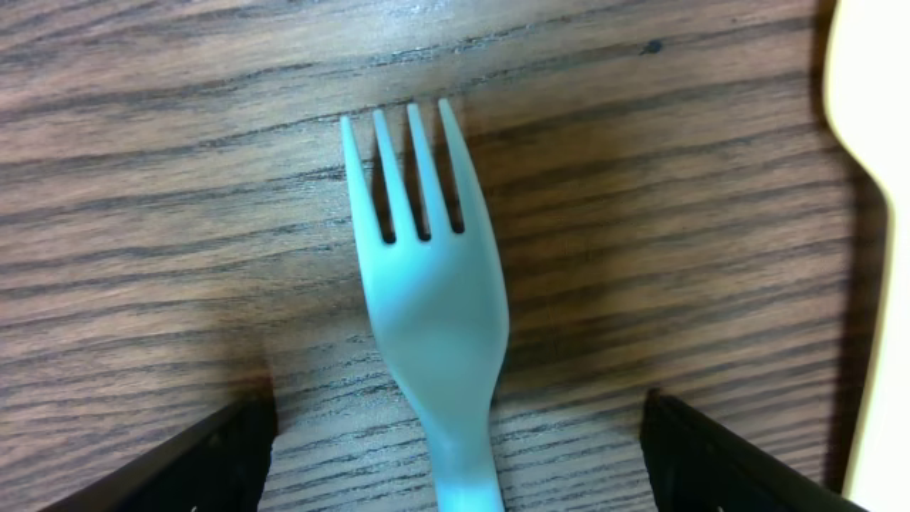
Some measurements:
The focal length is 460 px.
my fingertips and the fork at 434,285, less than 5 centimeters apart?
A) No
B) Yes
B
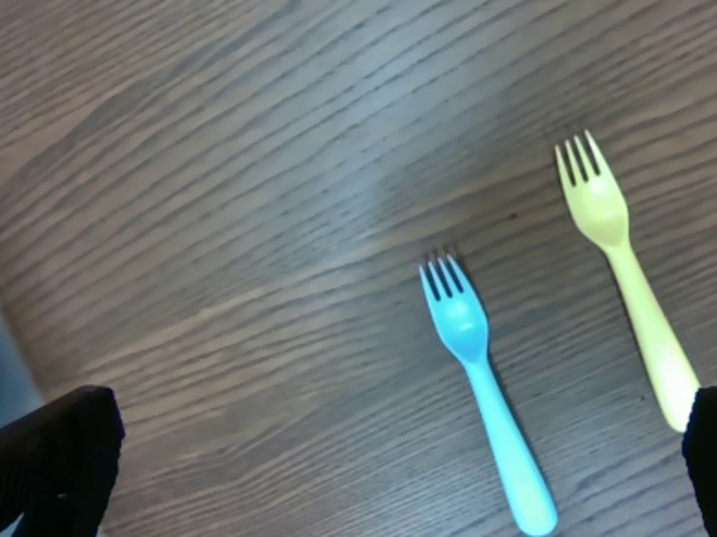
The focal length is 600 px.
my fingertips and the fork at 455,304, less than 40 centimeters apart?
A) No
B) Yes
B
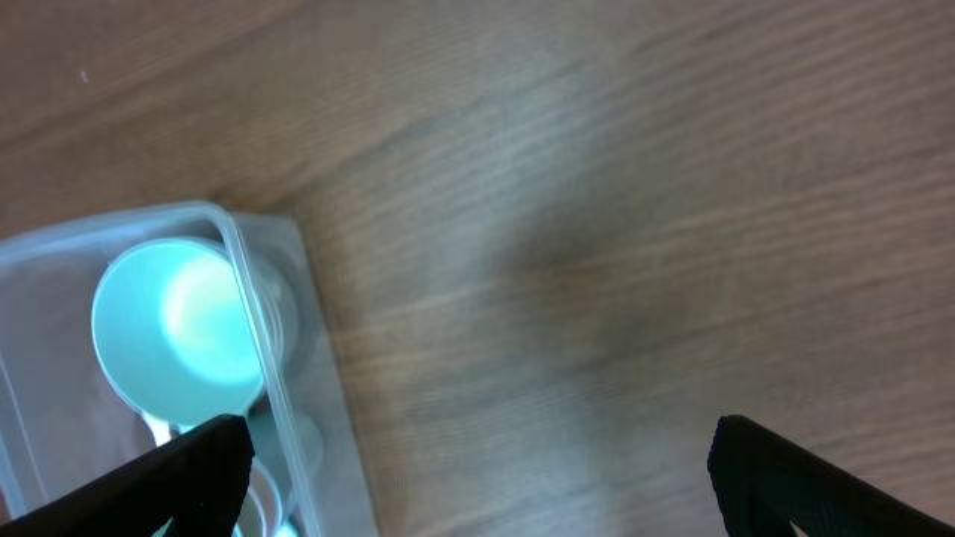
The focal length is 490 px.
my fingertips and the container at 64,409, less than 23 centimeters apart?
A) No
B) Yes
A
